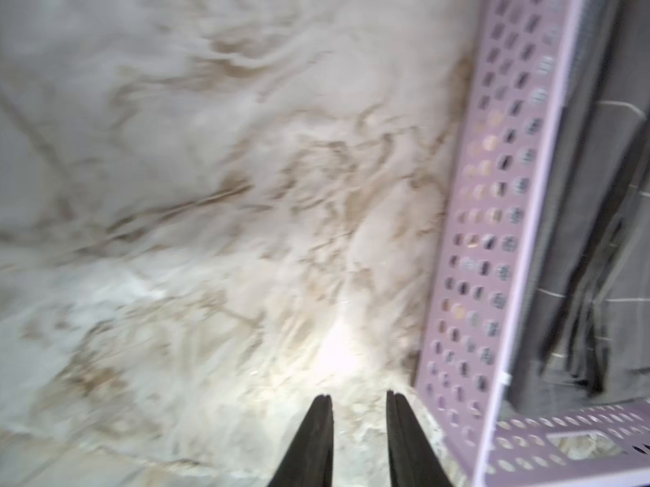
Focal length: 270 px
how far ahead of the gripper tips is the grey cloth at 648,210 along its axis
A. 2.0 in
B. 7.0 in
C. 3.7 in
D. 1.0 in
C
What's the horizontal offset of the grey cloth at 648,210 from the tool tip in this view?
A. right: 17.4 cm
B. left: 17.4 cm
A
